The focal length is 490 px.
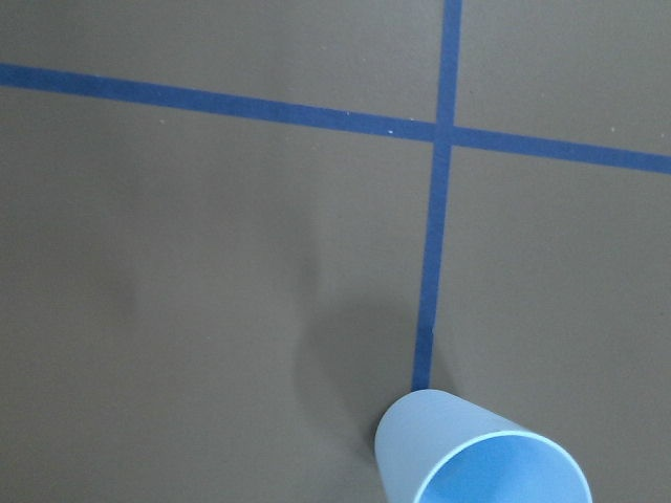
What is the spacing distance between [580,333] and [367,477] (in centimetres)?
14.4

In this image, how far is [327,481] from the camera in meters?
0.258

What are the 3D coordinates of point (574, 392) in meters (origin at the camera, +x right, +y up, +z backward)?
(0.137, -0.080, -0.278)

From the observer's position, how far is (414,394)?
0.255 meters

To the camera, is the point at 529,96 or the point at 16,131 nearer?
the point at 16,131

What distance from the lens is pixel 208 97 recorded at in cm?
23.7

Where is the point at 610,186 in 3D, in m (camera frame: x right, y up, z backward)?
(0.155, 0.038, -0.274)

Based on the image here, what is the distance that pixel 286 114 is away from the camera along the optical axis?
243 mm

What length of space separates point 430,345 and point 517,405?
63 millimetres

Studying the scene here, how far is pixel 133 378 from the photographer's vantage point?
23.9 cm

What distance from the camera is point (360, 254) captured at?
25.4cm

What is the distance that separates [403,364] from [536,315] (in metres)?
0.080

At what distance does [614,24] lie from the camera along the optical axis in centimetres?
26.8

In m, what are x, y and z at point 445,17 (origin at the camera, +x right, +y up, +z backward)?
(0.057, 0.123, -0.253)

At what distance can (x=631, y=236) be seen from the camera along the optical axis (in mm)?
278

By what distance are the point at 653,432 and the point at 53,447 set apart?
331 mm

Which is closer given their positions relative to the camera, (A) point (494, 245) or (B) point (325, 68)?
(B) point (325, 68)

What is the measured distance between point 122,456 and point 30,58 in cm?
19.5

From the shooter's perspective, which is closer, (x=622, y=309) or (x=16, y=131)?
(x=16, y=131)

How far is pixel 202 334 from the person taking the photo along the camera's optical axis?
0.243m

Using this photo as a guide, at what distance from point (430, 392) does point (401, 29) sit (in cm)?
18.9
